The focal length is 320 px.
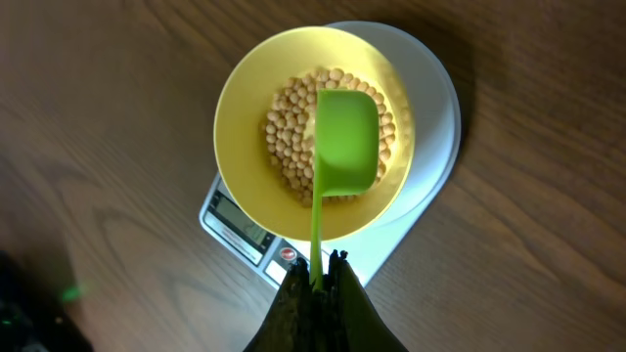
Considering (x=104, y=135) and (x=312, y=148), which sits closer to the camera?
(x=312, y=148)

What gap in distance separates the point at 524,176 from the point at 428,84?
9.5 centimetres

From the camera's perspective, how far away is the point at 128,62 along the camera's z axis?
0.319 metres

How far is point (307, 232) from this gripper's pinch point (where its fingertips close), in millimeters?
94

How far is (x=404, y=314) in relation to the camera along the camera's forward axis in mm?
252

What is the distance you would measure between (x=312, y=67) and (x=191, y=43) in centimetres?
15.0

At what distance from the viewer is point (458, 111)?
203 mm

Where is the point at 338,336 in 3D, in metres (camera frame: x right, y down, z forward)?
(0.006, 0.031, 0.060)

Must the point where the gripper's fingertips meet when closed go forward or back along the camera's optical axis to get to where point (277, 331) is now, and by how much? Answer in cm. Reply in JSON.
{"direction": "back", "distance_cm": 3.3}

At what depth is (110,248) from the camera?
0.356 m

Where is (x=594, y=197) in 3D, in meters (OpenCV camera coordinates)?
(0.184, 0.015, 0.203)

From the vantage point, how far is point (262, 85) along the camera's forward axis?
8.08 inches

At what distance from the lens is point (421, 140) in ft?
0.650

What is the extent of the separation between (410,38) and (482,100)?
6.8 cm

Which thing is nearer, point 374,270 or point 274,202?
point 274,202

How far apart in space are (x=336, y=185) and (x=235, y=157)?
109mm

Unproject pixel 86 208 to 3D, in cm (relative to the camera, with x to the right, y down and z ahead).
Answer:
(-25.7, 4.0, 36.2)

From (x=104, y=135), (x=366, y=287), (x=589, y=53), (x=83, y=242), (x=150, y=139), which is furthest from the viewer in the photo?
(x=83, y=242)

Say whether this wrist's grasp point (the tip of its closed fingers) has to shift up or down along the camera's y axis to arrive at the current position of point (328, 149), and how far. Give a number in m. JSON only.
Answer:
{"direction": "up", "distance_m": 0.044}

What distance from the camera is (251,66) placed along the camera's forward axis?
7.39 inches

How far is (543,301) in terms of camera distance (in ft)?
0.718

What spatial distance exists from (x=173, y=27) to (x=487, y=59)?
0.269 m

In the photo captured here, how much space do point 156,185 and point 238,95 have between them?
7.07 inches

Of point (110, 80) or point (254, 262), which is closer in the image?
point (254, 262)

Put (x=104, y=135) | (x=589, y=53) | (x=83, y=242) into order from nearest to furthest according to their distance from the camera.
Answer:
(x=589, y=53), (x=104, y=135), (x=83, y=242)

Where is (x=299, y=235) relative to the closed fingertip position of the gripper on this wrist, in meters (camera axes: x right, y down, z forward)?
(-0.006, 0.001, 0.091)

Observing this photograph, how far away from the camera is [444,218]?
0.770ft
